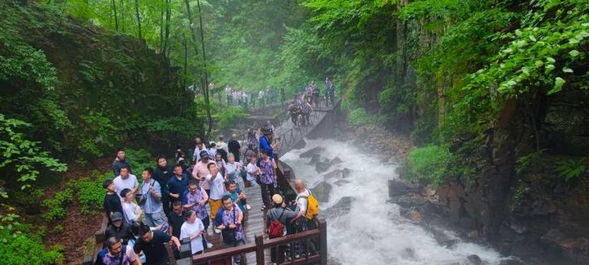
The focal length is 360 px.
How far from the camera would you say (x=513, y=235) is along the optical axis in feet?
39.1

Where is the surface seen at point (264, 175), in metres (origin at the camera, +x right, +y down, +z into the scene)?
(-0.92, 1.31, 10.86)

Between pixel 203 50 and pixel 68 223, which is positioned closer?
pixel 68 223

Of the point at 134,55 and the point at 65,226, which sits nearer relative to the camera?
the point at 65,226

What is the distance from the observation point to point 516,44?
5.60 metres

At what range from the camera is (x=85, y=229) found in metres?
10.5

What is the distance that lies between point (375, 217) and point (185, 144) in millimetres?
9494

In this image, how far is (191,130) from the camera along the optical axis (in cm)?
1693

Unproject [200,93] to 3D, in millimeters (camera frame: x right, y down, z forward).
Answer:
(-9238, -3817, 35147)

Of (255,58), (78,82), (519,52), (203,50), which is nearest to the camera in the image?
(519,52)

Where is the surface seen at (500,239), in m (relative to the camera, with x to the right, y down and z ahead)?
(7.13, 3.69, 12.25)

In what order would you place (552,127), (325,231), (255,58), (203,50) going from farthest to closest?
(255,58), (203,50), (552,127), (325,231)

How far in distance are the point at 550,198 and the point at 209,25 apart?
101 feet

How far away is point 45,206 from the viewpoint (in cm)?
1057

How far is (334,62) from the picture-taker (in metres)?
26.6

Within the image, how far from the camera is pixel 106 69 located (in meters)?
15.2

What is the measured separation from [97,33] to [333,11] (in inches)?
405

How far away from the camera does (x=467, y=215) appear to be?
44.9 ft

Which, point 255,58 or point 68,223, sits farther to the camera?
point 255,58

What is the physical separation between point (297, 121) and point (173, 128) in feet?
33.3

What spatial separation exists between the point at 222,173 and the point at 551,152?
392 inches

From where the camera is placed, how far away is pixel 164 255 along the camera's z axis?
6652 mm

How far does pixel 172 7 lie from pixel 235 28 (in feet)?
63.6
